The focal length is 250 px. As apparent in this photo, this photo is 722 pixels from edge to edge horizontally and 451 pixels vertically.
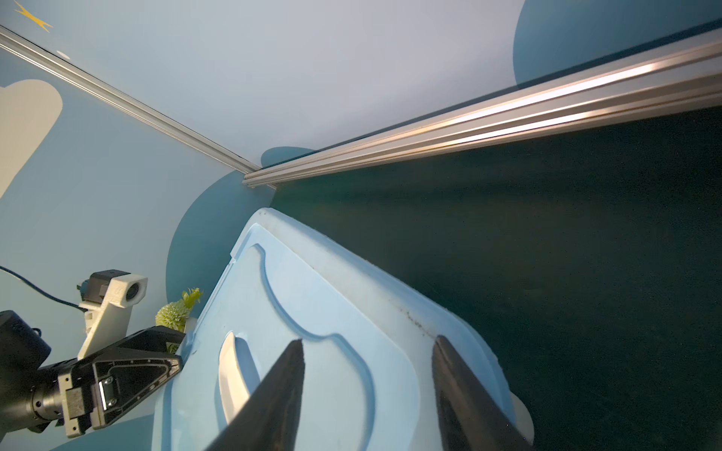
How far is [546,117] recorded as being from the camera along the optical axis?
8.13 inches

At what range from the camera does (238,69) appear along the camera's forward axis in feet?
1.273

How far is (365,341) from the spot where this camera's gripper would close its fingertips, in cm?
3.2

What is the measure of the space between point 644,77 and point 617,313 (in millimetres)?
158

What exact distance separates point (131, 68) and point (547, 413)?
0.788 m

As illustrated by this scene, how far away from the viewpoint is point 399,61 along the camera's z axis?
0.899 ft

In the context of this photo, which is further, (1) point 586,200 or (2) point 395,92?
(2) point 395,92

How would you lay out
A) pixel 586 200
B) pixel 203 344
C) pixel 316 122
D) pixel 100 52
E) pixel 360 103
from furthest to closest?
pixel 100 52 > pixel 316 122 > pixel 360 103 > pixel 203 344 > pixel 586 200

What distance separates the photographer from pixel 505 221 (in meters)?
0.277

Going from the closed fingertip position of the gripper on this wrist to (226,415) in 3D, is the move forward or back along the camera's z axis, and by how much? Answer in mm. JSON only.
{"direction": "forward", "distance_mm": 89}

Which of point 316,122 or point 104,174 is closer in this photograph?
point 316,122

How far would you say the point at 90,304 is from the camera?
0.942 feet

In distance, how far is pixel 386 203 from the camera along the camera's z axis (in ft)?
1.408

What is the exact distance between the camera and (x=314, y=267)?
179 mm

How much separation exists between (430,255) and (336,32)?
266mm

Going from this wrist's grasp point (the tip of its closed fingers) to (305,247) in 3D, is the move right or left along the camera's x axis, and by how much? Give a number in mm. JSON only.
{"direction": "left", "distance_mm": 44}

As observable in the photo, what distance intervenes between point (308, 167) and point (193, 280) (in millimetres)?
518

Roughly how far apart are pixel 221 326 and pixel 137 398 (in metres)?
0.124

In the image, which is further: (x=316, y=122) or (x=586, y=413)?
(x=316, y=122)

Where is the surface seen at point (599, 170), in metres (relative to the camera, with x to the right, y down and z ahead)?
(0.219, -0.030, 0.233)

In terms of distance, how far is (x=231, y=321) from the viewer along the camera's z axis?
24.7 cm

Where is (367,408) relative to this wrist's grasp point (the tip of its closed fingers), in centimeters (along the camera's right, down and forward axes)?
(0.3, 3.2, 1.6)

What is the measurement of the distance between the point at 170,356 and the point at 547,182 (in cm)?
44.7

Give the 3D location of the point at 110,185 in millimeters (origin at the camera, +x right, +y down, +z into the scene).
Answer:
(-623, -46, 622)

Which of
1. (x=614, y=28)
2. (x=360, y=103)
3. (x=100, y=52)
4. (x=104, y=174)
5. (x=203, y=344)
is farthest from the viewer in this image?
(x=104, y=174)

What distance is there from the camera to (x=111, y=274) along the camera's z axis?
11.56 inches

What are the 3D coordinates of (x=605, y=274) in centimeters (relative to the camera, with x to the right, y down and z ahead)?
(19.6, 5.2, 20.5)
